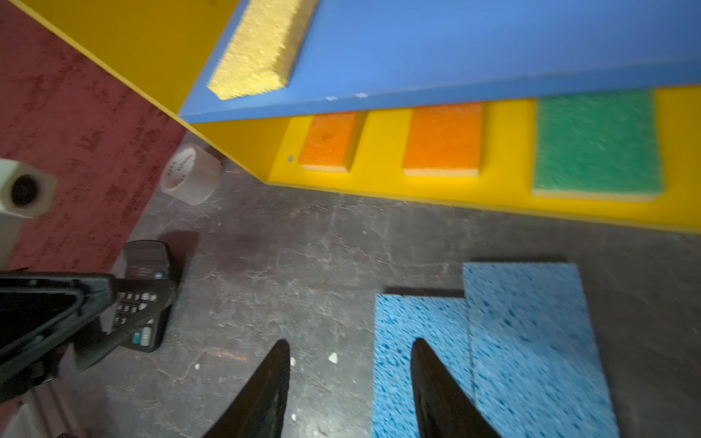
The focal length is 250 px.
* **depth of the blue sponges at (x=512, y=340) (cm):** 17.8
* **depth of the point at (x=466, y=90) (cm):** 12.0
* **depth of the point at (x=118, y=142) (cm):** 51.1
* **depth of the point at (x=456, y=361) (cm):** 18.7
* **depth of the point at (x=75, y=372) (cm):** 41.2
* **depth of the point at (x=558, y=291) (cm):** 17.6
